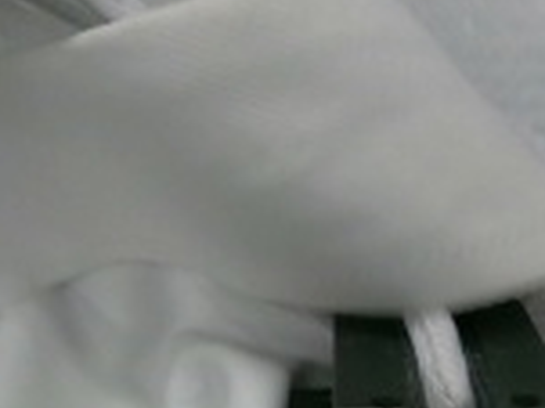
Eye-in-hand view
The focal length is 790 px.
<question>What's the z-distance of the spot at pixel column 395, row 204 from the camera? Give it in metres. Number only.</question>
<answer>0.095</answer>
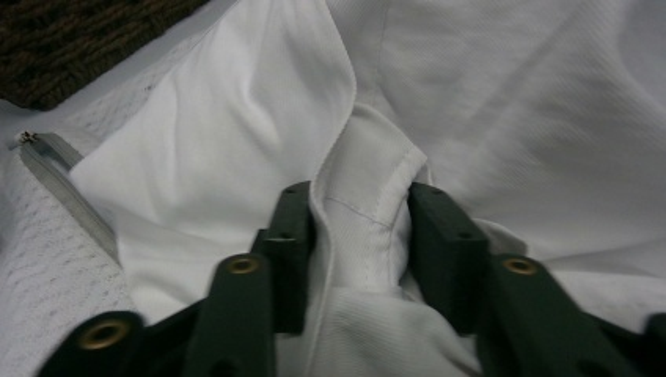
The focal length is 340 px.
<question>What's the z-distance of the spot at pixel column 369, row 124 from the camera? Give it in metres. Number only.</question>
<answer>0.104</answer>
